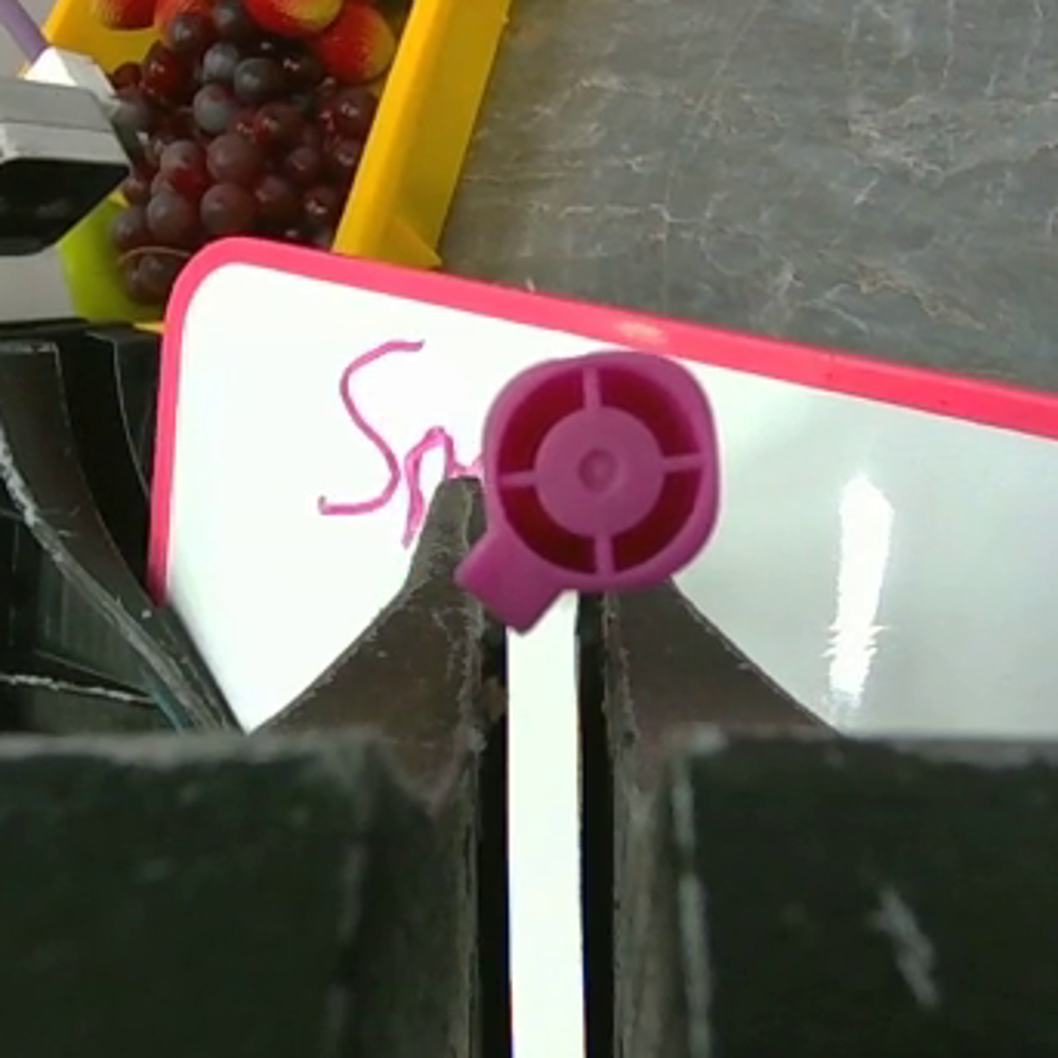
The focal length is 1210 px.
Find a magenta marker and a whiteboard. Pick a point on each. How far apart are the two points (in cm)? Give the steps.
Magenta marker: at (603, 467), depth ≈ 9.3 cm
Whiteboard: at (945, 553), depth ≈ 17.6 cm
Difference across the image ≈ 5.6 cm
Depth difference = 17.6 - 9.3 = 8.3 cm
Straight-line distance = sqrt(difference across the image^2 + depth difference^2) = sqrt(5.6^2 + 8.3^2) = 10.0 cm
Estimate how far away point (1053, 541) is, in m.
0.17
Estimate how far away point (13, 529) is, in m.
0.29
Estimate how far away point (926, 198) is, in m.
0.40
